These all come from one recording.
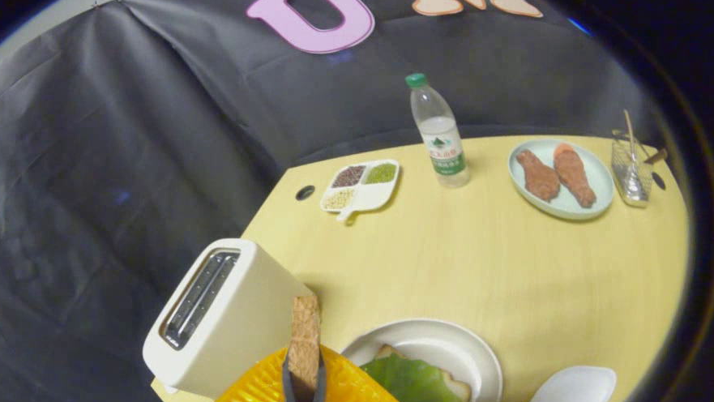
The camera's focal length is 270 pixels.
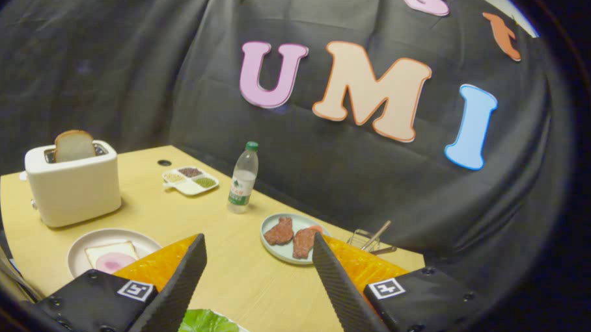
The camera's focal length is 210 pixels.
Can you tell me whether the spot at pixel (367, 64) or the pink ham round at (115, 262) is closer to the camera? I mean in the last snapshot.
the pink ham round at (115, 262)

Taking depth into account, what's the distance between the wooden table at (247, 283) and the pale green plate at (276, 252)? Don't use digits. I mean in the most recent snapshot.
eleven centimetres

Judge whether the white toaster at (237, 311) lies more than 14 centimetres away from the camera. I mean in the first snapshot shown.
yes

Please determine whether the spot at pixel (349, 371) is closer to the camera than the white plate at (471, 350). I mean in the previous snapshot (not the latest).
yes

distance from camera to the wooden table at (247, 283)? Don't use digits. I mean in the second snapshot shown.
thirty-six centimetres

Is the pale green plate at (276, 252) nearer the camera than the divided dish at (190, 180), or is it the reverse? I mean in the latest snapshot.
the pale green plate

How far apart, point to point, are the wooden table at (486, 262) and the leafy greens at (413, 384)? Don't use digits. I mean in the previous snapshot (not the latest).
twenty centimetres

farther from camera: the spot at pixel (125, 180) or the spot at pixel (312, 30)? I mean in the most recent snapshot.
the spot at pixel (312, 30)

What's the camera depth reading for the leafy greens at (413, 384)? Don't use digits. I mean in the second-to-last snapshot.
nineteen centimetres

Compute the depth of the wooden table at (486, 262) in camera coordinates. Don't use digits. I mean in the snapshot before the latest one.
thirty-two centimetres

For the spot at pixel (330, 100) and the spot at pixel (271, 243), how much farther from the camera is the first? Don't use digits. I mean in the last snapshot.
sixteen centimetres

